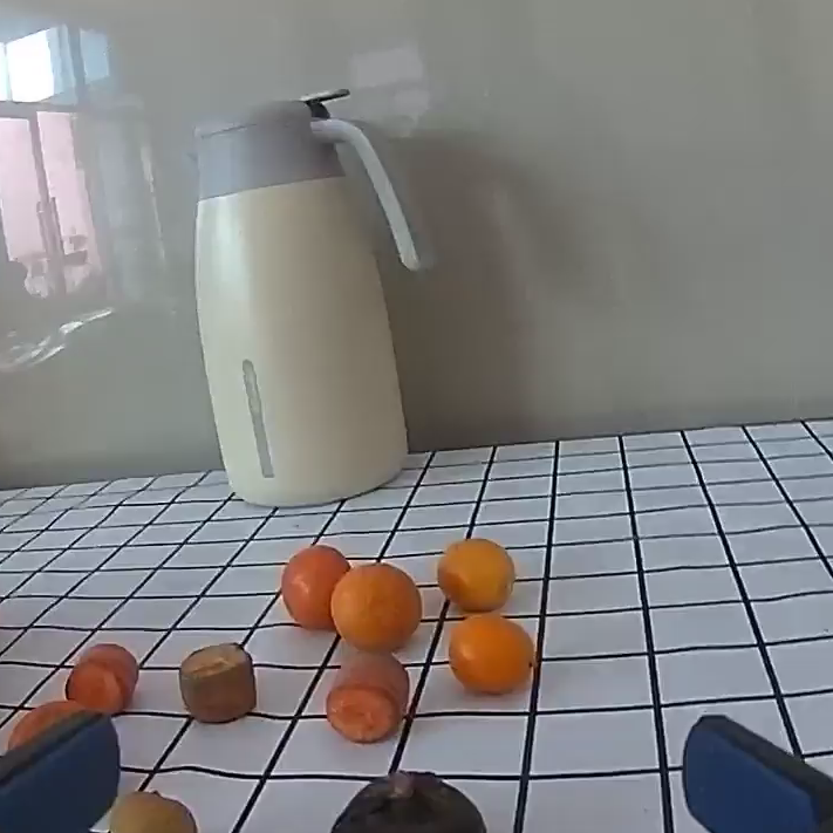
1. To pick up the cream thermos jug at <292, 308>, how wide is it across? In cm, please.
approximately 12.8 cm
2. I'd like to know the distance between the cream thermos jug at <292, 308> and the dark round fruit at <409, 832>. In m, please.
approximately 0.398 m
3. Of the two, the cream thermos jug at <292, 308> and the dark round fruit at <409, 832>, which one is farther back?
the cream thermos jug
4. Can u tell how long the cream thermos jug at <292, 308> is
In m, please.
approximately 0.273 m
